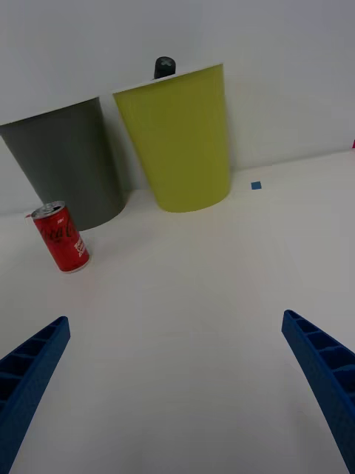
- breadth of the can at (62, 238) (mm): 50
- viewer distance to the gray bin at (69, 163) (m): 0.519
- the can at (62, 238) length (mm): 111
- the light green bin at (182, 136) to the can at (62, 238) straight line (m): 0.248
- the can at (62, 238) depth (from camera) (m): 0.431
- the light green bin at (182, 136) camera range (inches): 18.7
